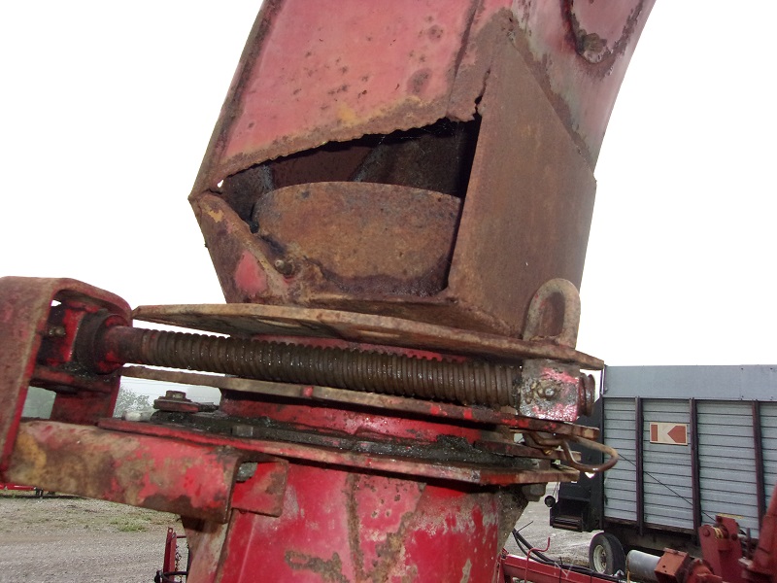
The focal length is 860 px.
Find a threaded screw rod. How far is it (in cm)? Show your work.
Pixel: (315, 364)
Opposite edges: (96, 344), (519, 388)
Size in pixels = √((519 - 96)² + (388 - 344)²) = 425 px
Physical size ≈ 34.0 cm
Depth = focal length × physical size / size in pixels = 860 × 34.0 / 425 = 68.8 cm
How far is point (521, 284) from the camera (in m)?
0.739
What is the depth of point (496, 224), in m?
0.699
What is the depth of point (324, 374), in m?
0.687
